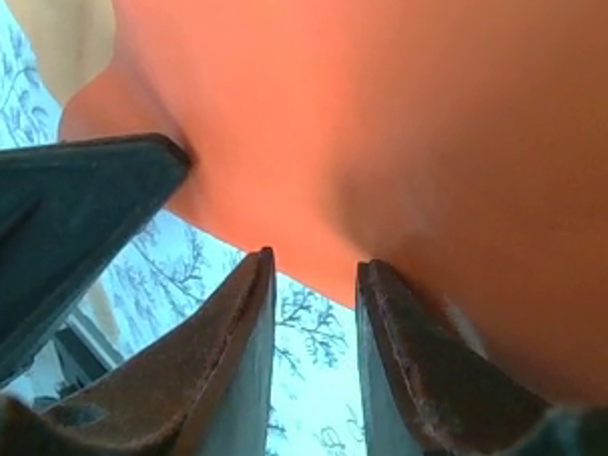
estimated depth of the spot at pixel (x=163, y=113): 214 millimetres
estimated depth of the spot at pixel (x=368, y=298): 128 millimetres
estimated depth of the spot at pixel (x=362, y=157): 141 millimetres
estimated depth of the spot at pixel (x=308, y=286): 177 millimetres
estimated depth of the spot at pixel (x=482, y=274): 125 millimetres
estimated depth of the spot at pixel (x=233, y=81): 172 millimetres
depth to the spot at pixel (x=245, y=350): 106 millimetres
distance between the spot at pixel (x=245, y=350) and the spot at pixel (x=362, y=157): 48 millimetres
